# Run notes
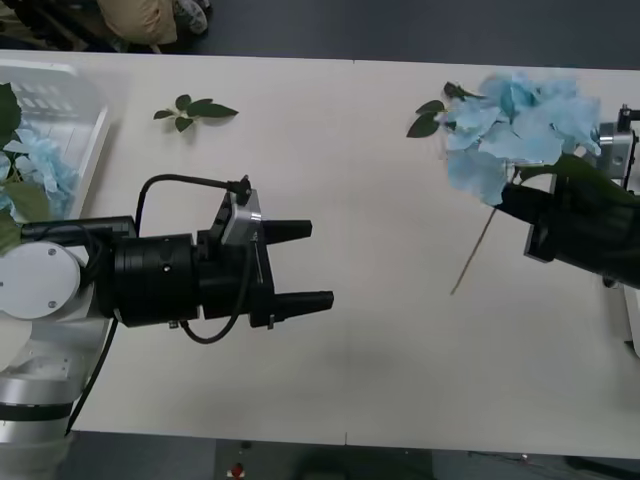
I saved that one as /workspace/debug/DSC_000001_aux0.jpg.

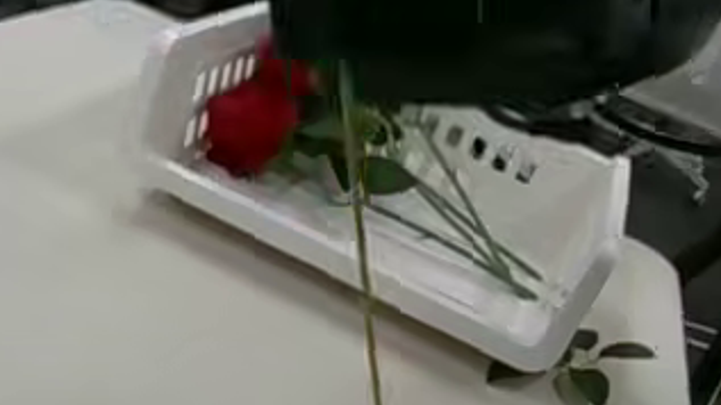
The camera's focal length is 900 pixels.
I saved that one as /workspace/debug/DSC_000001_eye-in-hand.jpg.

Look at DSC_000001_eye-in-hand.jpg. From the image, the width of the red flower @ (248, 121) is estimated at 3.2 inches.
